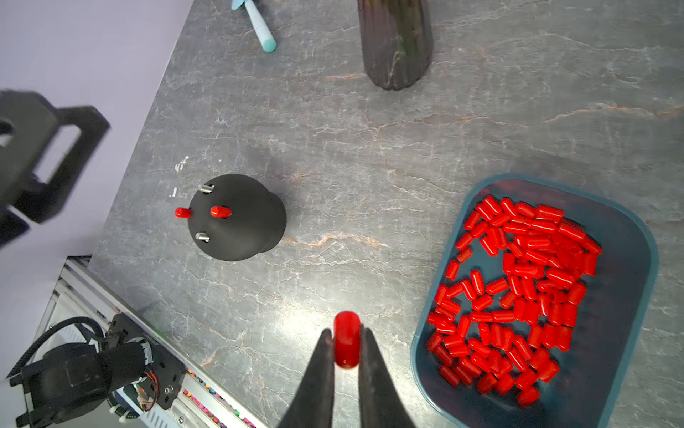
(1) What's the spacing between the jaw tips and the dark blue tray at (575, 402)?
Solution: 0.297 m
